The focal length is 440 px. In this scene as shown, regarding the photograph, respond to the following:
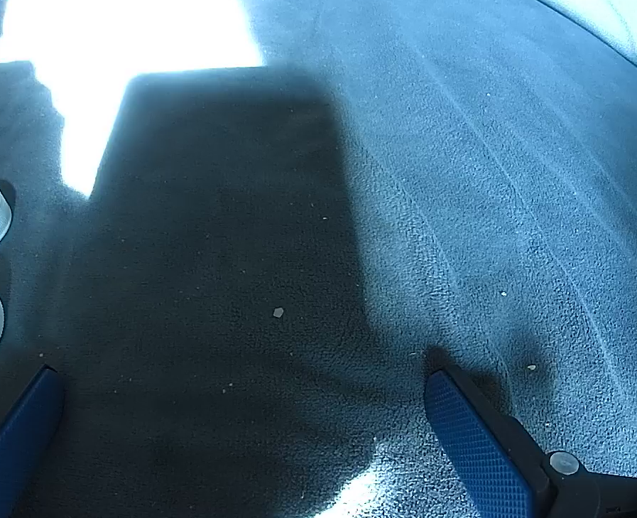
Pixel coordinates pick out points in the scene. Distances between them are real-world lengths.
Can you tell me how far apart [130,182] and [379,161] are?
9.0cm

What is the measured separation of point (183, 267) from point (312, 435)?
0.061m

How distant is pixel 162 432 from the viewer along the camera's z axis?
9.5 centimetres

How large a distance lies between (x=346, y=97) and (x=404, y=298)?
0.096 metres

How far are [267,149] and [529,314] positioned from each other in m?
0.106

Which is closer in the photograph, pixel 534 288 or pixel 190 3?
pixel 534 288

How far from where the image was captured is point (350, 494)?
0.092 meters

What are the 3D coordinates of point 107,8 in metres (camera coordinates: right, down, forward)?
(-0.136, -0.171, 0.234)

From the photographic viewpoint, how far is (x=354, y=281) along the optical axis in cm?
12.6

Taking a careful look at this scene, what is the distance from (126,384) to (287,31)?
0.636ft

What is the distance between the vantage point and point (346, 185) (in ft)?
0.482

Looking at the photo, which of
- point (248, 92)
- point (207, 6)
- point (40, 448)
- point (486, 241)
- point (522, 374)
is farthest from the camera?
point (207, 6)

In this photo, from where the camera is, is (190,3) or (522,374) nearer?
(522,374)

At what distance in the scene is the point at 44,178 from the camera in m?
0.141

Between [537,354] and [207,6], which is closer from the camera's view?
[537,354]

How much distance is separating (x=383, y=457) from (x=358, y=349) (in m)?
0.030

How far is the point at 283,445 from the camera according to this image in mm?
98

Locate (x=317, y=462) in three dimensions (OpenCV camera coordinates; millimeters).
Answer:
(1, 48, 96)

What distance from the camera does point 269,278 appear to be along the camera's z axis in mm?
124

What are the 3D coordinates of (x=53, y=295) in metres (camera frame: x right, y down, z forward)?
(-0.078, 0.012, 0.113)

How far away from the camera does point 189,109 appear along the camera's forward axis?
0.167 m

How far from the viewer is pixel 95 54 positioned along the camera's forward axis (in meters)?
0.196

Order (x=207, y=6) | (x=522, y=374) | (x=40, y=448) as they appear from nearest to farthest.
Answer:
1. (x=40, y=448)
2. (x=522, y=374)
3. (x=207, y=6)
